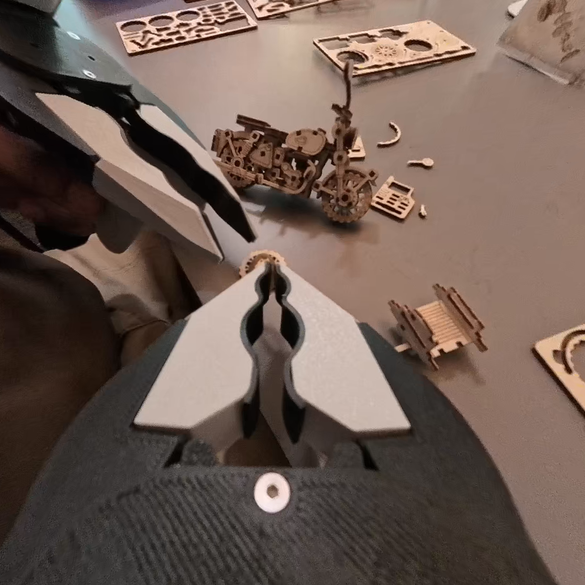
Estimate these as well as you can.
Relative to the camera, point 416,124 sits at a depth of 28 cm.
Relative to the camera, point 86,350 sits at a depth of 17 cm.
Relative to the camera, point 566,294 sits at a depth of 20 cm.
